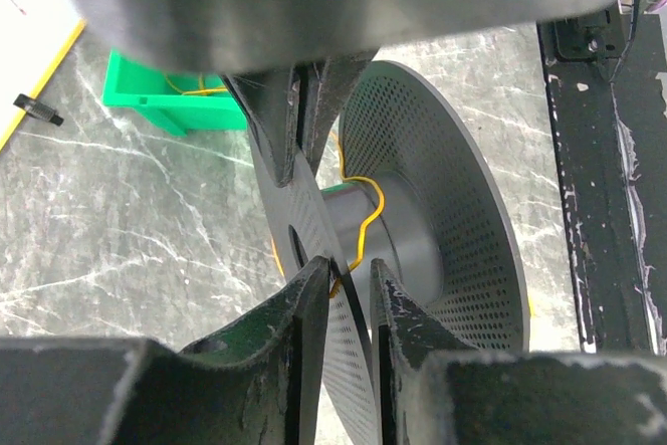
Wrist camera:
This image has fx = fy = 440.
Looking down the gripper's axis, the fingertips are behind the green bin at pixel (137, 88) by 24.3 cm.
To be in line with the green bin, the fingertips should slide 20.1 cm to the left.
